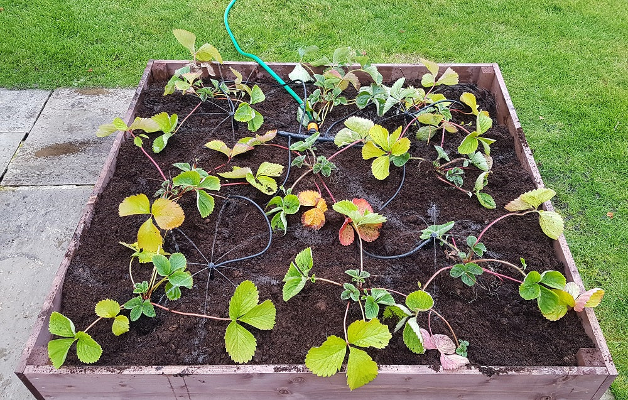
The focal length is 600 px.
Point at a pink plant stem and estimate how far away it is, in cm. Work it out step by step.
Pixel: (189, 313)
Opposite edges: (151, 303), (230, 320)
Size in the image = sqrt((230 - 151)**2 + (320 - 303)**2) = 81 px
Actual size ~ 17.0 cm
Distance from the camera = focal length * actual size / size in the image = 600 * 17.0 / 81 = 125.9 cm
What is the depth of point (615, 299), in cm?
161.5
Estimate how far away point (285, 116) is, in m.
1.76
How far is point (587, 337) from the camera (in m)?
1.25
